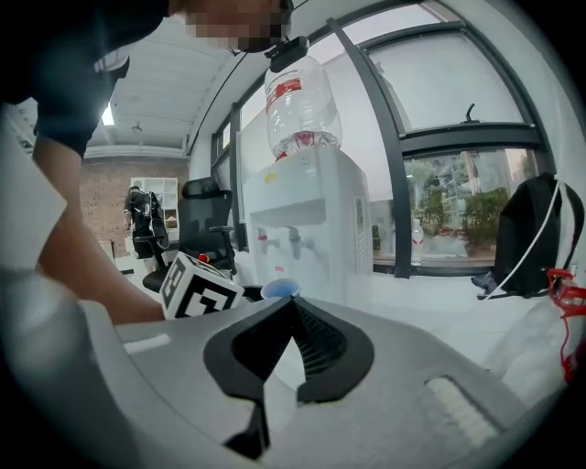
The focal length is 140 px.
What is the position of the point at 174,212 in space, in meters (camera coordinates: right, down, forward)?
(-2.309, -0.357, 2.204)

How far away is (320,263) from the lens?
0.260m

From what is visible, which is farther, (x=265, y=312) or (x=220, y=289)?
(x=220, y=289)

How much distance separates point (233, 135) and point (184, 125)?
139.2 cm

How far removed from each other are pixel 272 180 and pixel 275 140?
161 millimetres

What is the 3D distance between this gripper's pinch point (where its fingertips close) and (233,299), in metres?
0.074

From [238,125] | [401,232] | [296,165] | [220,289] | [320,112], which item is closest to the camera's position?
[220,289]

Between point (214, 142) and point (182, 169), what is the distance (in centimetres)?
102.2

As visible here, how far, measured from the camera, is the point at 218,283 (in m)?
0.131

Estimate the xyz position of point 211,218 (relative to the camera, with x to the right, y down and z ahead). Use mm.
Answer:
(-622, -98, 971)

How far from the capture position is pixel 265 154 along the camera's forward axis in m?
1.243

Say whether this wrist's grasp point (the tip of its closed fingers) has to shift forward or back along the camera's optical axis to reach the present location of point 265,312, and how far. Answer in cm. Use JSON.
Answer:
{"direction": "back", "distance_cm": 3.1}

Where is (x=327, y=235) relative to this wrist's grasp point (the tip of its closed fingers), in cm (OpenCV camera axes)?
(6.7, -4.5, 13.5)

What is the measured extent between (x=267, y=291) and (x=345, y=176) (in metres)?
0.257

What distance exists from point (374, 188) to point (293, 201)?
0.623 meters

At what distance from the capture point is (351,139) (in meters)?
0.704

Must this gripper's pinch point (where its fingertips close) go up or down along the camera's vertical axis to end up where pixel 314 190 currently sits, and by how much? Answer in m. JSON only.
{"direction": "up", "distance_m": 0.124}

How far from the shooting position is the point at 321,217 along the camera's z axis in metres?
0.241

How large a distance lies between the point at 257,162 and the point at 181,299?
1.477 meters

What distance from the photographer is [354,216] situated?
0.898 feet

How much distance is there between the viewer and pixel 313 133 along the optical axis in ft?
1.019

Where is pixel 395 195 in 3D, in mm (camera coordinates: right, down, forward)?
(471, -166, 551)

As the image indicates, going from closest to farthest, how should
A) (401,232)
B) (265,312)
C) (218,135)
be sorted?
(265,312)
(401,232)
(218,135)

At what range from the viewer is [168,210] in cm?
211.4

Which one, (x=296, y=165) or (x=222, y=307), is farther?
(x=296, y=165)

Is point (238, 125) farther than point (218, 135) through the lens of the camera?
No

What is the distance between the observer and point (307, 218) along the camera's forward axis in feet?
0.852
